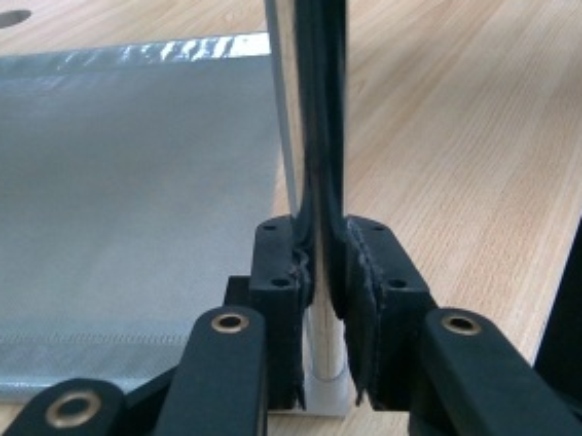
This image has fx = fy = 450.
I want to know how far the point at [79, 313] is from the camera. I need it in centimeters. roughly 17.6 cm
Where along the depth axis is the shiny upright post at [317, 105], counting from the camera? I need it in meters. roughly 0.073 m
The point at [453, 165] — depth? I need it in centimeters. roughly 22.2 cm
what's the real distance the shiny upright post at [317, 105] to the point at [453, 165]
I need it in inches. roughly 6.6 in
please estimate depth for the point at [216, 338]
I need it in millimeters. roughly 68 mm
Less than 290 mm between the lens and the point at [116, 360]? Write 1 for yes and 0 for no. 1
